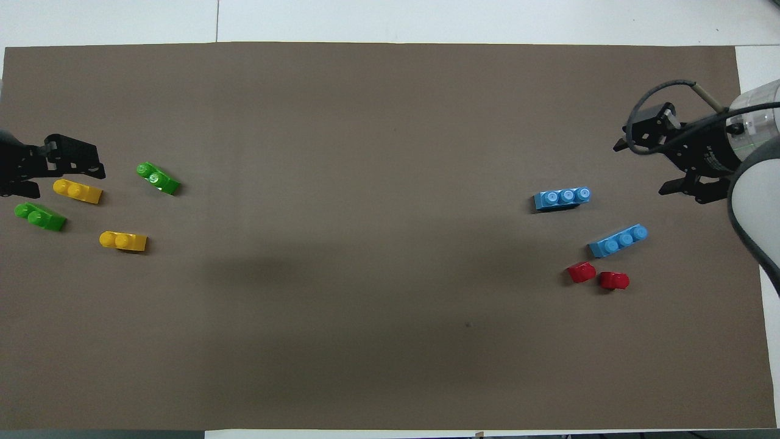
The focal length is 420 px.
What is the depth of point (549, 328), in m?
0.837
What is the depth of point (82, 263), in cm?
84.7
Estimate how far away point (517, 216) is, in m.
0.860
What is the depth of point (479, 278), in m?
0.844
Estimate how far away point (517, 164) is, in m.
0.873
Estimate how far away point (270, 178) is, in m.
0.873
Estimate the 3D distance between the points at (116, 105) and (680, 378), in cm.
127.9
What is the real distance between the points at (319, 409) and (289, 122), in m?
0.585
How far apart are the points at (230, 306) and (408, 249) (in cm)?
37.6
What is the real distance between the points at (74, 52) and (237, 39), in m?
0.365
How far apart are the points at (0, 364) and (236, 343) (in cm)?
45.9
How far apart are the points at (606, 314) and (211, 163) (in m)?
0.864
